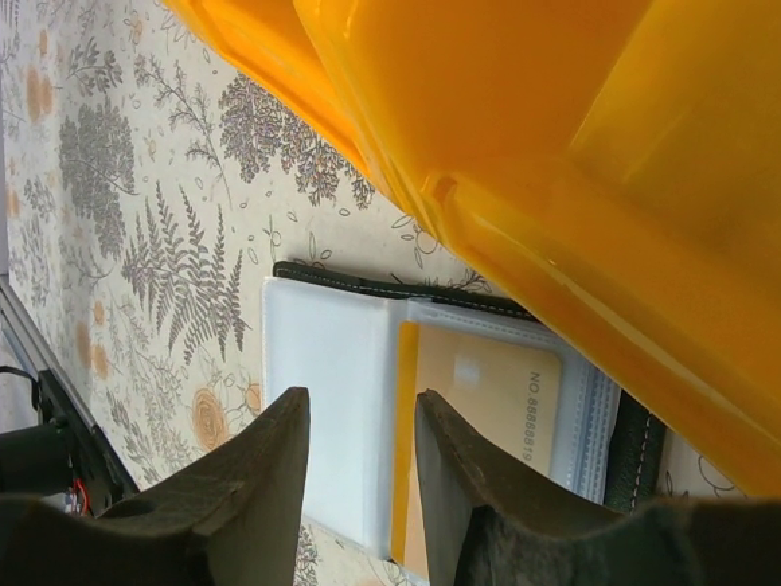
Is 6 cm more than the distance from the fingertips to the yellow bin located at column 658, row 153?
Nope.
